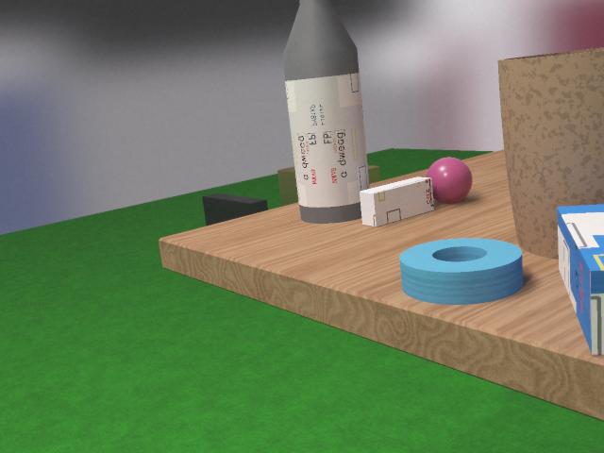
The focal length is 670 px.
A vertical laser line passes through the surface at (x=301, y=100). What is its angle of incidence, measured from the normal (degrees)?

90

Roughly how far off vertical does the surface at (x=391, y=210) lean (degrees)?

0

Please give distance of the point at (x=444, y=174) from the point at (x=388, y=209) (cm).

7.2

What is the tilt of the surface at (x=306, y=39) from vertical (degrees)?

26

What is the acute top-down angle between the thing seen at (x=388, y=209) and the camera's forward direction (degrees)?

55

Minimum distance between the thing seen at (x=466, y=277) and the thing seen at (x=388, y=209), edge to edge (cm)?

13.3

